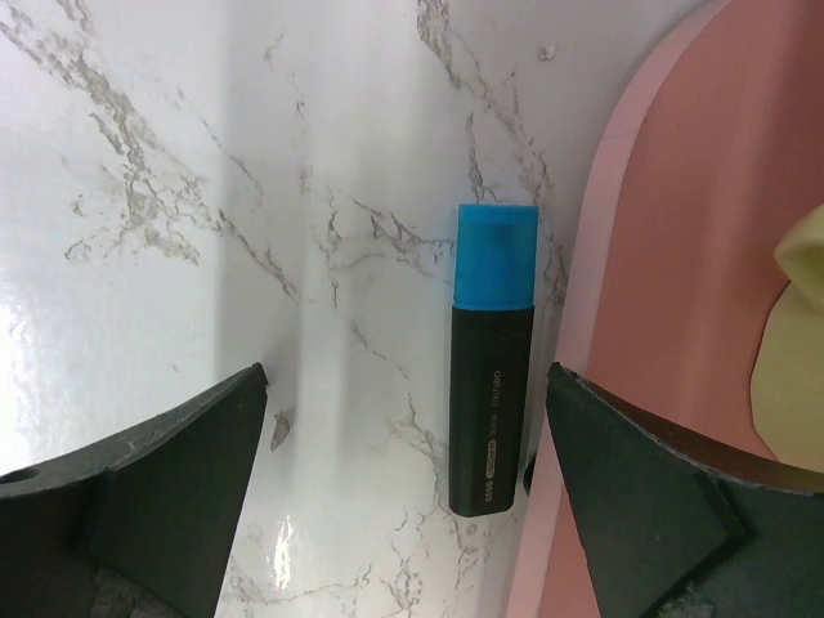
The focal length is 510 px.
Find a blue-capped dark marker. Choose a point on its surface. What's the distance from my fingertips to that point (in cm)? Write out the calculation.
Where the fingertips would meet: pixel (403, 380), depth ~ 14.9 cm
Blue-capped dark marker: pixel (493, 308), depth ~ 15.5 cm
Ahead = object depth - fingertip depth = 15.5 - 14.9 = 0.6 cm
Right of the fingertips ~ 2.8 cm
Down from the fingertips ~ -2.1 cm
Distance = sqrt(ahead**2 + right**2 + down**2) = sqrt(0.6**2 + 2.8**2 + (-2.1)**2) = 3.6 cm
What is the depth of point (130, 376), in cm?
14.3
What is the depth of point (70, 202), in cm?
13.1
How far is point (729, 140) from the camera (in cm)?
15.1
